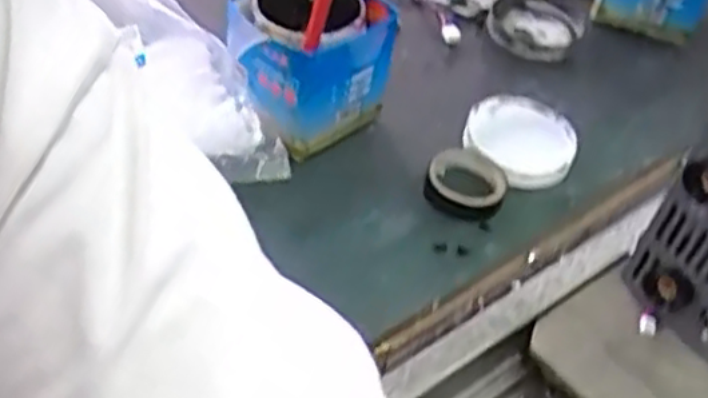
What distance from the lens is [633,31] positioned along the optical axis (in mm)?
800

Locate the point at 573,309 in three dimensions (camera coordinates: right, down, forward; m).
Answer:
(0.147, 0.074, 0.592)

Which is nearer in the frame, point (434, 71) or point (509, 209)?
point (509, 209)

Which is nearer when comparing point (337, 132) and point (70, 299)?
point (70, 299)

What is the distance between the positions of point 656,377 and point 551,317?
74 millimetres

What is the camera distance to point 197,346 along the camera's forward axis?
0.723 ft

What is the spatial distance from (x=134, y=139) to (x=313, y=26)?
1.201 ft

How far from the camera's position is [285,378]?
232 mm

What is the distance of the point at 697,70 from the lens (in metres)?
0.769

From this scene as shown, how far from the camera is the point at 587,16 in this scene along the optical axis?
805mm

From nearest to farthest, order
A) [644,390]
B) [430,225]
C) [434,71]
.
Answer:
1. [644,390]
2. [430,225]
3. [434,71]

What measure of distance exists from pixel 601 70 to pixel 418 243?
0.264 meters

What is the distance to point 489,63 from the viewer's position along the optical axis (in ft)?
2.461

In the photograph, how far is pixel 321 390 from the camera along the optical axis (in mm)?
239

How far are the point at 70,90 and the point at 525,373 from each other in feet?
1.518

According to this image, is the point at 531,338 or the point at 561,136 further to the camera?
the point at 561,136

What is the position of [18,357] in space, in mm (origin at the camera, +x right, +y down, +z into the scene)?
(-88, 42, 222)

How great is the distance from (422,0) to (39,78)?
0.612 m

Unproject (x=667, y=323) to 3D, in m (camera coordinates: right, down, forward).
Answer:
(0.208, 0.083, 0.591)

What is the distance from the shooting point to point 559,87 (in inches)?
29.25

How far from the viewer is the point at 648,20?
2.595 ft

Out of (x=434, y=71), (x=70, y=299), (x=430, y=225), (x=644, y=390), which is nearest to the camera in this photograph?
(x=70, y=299)

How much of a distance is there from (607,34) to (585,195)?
7.83 inches
